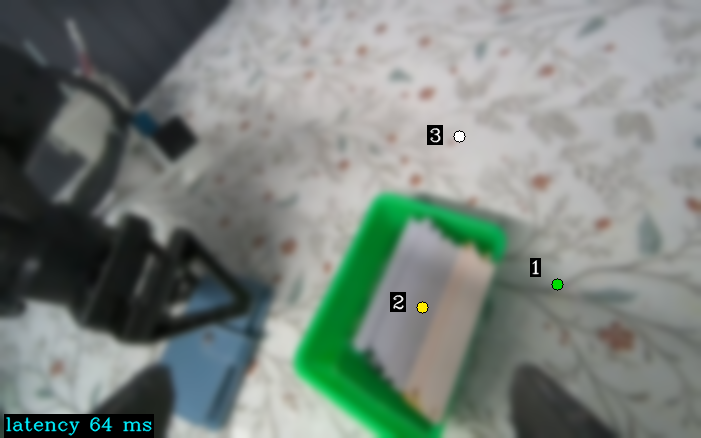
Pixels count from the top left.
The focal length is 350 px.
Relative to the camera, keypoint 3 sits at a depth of 31.5 cm.
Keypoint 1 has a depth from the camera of 23.4 cm.
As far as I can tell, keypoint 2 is 20.9 cm from the camera.
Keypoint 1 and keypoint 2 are 9.6 cm apart.
